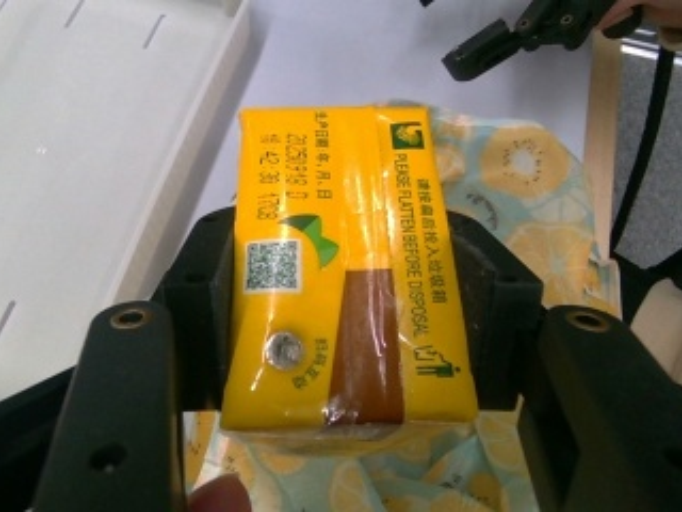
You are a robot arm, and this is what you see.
[request] What depth does the camera see the spot at pixel (536,39) at?
[reply] ~27.9 centimetres.
[request] For this image, is the camera closer to the spot at pixel (403,62) or not, when compared with the spot at pixel (337,299)?
[reply] No.
[request] Range to the spot at pixel (190,97)?
[reply] ~31.7 centimetres.
[request] What's the depth of the spot at pixel (563,92) in this frame?
[reply] ~35.2 centimetres.
[request] Between the spot at pixel (337,299) and the spot at pixel (563,92), what's the distance?
[reply] ~33.5 centimetres.
[request] Does the spot at pixel (612,90) lie beyond 26 centimetres of the camera?
[reply] Yes.
[request] Is the spot at pixel (28,135) out past 10 centimetres from the camera?
[reply] Yes.
[request] Compute the norm of the vector from the spot at pixel (536,39) to the spot at pixel (28,135).
[reply] ~32.9 centimetres.
